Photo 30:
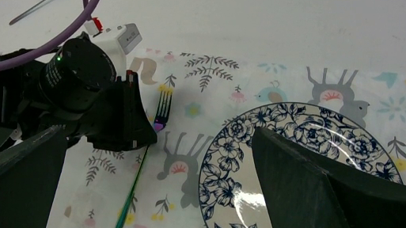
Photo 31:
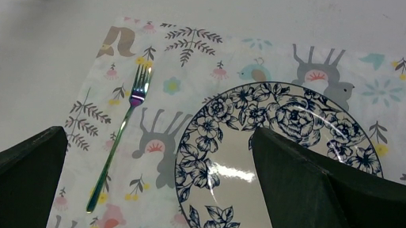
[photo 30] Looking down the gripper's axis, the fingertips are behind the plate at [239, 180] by 3.4 inches.
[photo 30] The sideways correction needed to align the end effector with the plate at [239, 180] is 4.0 inches right.
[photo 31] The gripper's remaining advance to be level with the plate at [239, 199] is 2.1 inches.
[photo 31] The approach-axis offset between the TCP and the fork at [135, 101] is 7.7 inches.
